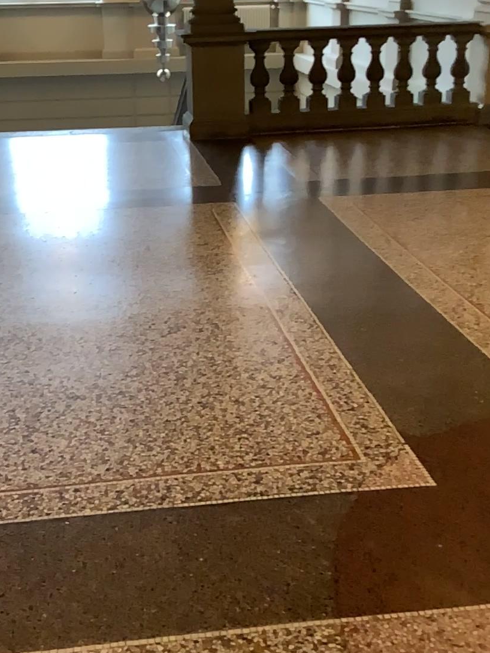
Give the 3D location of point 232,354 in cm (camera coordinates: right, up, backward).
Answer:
(-5, -11, -384)

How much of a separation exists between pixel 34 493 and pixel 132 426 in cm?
51

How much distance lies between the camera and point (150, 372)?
3678 mm

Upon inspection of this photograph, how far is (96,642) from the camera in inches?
87.4

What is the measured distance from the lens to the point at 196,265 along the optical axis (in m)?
4.95

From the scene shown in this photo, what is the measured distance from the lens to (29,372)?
145 inches

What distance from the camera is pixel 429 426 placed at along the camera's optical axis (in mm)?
3256

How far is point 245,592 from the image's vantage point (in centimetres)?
240

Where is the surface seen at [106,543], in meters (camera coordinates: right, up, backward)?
(-0.38, -0.59, -2.60)

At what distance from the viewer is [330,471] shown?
9.73ft

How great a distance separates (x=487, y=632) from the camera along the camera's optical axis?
2256 millimetres

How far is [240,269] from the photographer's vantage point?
4884 mm

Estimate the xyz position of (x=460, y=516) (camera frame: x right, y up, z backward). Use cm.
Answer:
(61, -54, -273)
